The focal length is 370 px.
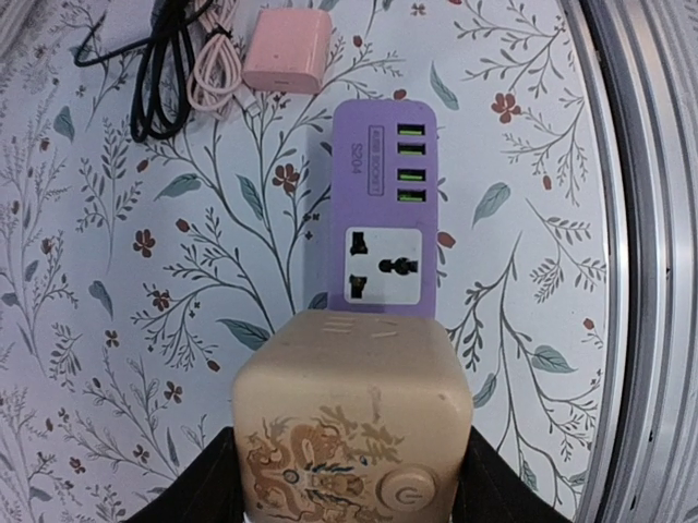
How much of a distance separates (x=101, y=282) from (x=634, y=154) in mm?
362

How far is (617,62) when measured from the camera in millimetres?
190

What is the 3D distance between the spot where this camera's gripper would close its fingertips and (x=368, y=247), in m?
0.09

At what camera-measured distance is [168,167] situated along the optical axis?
201 millimetres

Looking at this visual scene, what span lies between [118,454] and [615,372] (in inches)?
13.74

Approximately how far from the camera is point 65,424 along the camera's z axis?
20.9 cm

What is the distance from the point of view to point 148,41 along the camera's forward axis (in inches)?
6.85

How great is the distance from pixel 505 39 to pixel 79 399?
0.38 m

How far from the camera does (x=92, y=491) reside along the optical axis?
20.9cm

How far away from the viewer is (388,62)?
193 millimetres

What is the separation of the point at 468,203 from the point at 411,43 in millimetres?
100

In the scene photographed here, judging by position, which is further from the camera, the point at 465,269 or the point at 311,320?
the point at 465,269

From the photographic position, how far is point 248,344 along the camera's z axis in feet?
0.65

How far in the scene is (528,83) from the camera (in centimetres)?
18.8

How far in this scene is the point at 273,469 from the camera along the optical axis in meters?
0.08

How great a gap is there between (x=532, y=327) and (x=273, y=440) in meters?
0.17

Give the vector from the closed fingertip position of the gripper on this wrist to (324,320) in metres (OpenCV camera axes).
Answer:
(-0.007, -0.033, 0.021)

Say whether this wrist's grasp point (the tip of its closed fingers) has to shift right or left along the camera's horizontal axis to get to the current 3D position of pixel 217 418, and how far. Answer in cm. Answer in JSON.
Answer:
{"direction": "left", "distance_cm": 7.8}

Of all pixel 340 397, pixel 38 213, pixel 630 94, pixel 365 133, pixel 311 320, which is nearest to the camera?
pixel 340 397

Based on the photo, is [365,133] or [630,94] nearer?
[365,133]

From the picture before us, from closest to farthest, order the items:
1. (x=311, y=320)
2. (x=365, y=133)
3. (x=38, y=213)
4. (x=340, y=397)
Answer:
(x=340, y=397) < (x=311, y=320) < (x=365, y=133) < (x=38, y=213)

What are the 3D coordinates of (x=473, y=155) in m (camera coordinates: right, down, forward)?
(0.070, -0.055, 0.191)

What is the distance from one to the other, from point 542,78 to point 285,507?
241 mm

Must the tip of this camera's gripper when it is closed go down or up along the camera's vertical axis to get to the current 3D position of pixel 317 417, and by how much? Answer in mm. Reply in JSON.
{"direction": "up", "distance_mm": 18}

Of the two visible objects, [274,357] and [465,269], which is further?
[465,269]

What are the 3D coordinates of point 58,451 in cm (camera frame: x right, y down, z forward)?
(-23.4, 15.9, 21.1)

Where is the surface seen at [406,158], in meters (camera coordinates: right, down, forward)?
(0.027, -0.044, 0.163)
